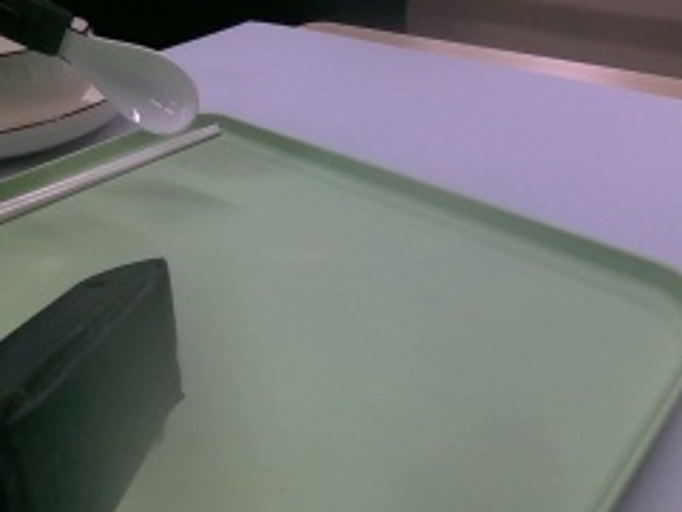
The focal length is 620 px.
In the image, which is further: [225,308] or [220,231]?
[220,231]

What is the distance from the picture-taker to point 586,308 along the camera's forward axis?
10.01 inches

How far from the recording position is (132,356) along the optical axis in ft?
0.265

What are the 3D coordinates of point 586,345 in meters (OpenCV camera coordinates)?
(0.098, 0.036, 0.237)

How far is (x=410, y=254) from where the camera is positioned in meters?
0.301

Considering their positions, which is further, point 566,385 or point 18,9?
point 18,9

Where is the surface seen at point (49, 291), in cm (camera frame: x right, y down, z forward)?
(-13.8, 1.7, 31.3)

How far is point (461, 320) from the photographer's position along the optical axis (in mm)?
259

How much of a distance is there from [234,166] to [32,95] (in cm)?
16.7

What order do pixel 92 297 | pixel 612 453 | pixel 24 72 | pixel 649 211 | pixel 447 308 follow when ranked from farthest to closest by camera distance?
pixel 24 72, pixel 649 211, pixel 447 308, pixel 612 453, pixel 92 297

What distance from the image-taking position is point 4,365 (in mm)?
68

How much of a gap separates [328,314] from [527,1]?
1831 mm

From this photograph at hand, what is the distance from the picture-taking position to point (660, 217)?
12.10 inches

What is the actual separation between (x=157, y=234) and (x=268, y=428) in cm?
15.5

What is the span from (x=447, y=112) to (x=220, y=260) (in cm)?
22.0

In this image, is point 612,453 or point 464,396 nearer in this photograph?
point 612,453

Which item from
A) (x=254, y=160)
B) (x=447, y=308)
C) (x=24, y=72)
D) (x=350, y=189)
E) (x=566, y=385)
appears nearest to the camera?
(x=566, y=385)

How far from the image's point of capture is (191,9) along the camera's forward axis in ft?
3.783

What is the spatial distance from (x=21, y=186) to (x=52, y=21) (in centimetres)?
11.7

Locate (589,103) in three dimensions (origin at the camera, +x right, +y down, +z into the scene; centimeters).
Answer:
(18.4, -11.3, 43.7)

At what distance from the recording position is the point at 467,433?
212mm

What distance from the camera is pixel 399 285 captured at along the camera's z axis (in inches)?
11.15
